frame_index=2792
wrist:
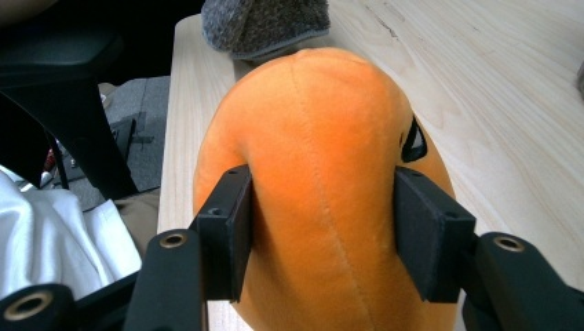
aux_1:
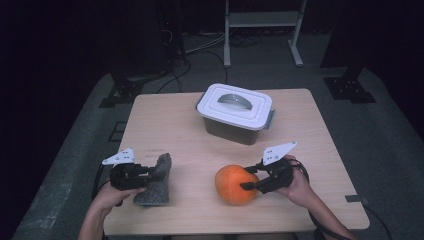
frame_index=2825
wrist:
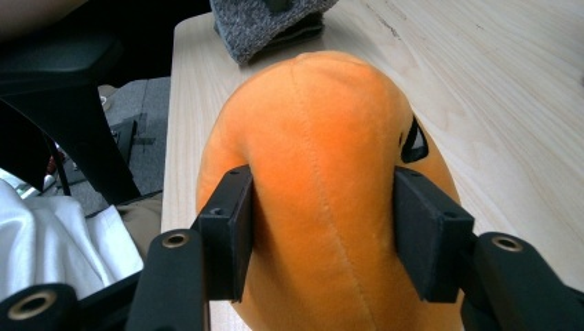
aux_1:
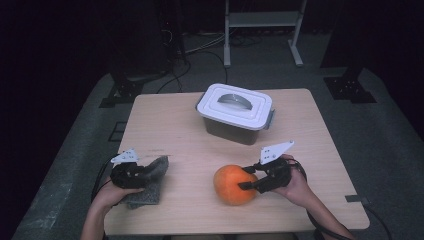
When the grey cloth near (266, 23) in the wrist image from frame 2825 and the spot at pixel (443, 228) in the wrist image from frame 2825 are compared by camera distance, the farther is the grey cloth near (266, 23) in the wrist image from frame 2825.
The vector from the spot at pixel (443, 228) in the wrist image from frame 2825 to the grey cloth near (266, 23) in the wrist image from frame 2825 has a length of 28.9 cm.
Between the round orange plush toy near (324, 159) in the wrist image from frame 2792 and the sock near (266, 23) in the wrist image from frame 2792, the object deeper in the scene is the sock.
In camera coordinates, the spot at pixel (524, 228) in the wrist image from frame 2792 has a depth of 18.4 cm.
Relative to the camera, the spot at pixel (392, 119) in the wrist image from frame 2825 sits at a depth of 8.7 cm.
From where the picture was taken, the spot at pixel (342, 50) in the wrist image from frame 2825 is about 33.5 cm away.
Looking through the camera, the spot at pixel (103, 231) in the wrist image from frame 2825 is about 32.2 cm away.
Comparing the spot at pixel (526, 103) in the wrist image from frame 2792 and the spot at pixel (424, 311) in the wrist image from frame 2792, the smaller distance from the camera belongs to the spot at pixel (424, 311) in the wrist image from frame 2792.
